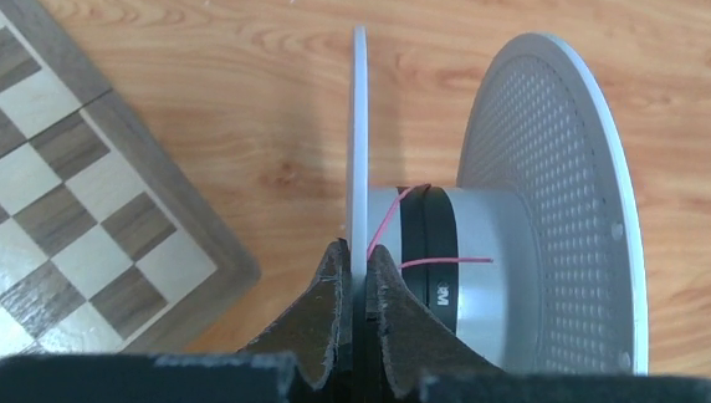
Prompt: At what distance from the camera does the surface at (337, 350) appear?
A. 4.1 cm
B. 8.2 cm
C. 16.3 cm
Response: B. 8.2 cm

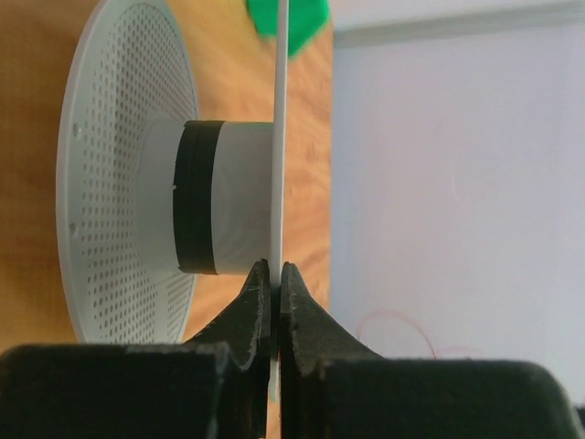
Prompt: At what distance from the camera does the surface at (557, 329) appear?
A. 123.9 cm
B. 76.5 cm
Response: B. 76.5 cm

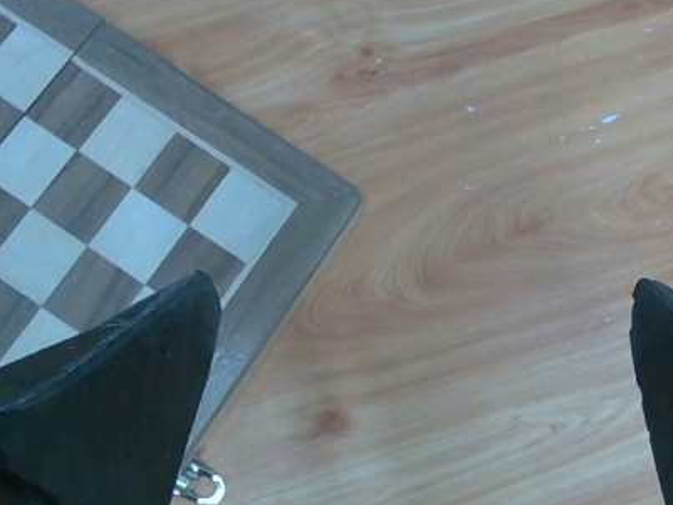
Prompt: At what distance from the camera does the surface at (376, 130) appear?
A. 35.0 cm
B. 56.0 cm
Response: A. 35.0 cm

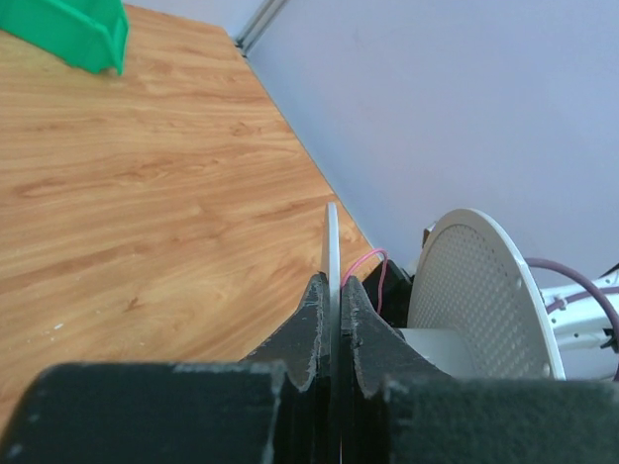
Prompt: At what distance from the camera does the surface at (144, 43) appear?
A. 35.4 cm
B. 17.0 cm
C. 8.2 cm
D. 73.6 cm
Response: D. 73.6 cm

